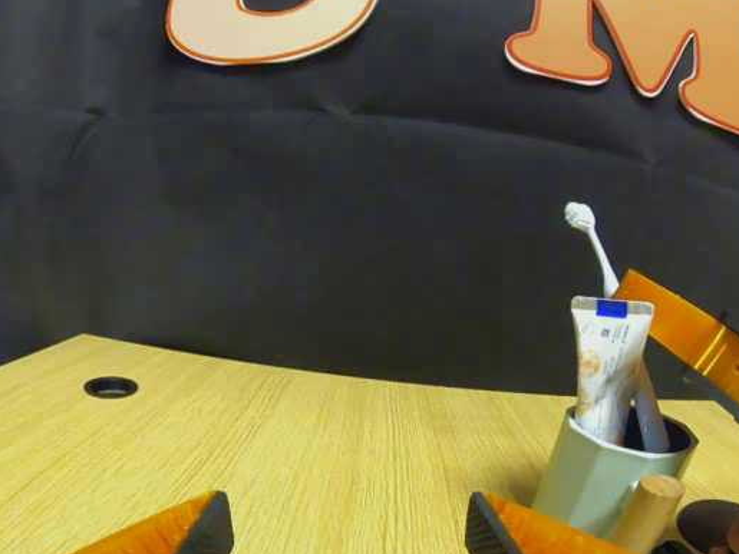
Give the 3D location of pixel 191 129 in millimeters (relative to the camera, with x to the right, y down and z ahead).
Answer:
(-212, -207, 503)

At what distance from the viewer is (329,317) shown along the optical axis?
0.54 m

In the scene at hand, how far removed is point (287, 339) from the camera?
55.5 centimetres

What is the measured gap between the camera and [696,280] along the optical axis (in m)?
0.48

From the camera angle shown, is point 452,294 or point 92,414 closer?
point 92,414

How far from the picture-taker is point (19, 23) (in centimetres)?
41.5

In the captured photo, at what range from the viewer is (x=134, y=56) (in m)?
0.49

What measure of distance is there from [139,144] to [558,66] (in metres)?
0.51

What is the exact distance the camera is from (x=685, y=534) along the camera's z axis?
24.3 centimetres

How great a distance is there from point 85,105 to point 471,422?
26.64 inches

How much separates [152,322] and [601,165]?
60.5cm

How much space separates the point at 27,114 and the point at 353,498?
657 mm

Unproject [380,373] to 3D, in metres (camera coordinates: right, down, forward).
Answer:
(0.015, 0.135, 0.554)

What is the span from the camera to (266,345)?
56.0 cm

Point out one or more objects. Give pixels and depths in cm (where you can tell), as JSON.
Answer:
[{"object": "toothpaste tube", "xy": [610, 369], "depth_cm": 23.7}, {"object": "toothbrush", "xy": [580, 217]}, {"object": "cup", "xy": [596, 481], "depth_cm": 21.2}]

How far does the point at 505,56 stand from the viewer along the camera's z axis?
1.447ft
